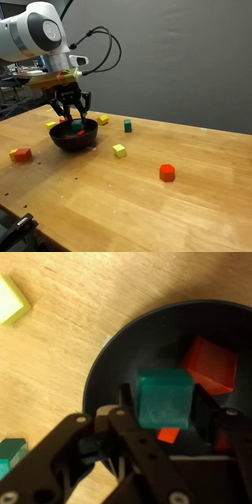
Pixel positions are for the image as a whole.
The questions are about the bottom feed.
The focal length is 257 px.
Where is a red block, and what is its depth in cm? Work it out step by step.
Pixel: (211, 366)
Opposite edges: (187, 353), (234, 380)
Apparent span = √((234 - 187)² + (380 - 353)²) = 54 px
Physical span ≈ 4.4 cm
Distance = focal length · physical span / apparent span = 257 · 4.4 / 54 = 20.9 cm
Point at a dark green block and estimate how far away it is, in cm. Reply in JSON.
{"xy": [165, 403], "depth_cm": 16.1}
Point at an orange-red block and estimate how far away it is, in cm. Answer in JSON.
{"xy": [168, 434], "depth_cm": 23.7}
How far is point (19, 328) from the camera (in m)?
0.258
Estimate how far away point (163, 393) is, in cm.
15.9
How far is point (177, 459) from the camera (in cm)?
9.6
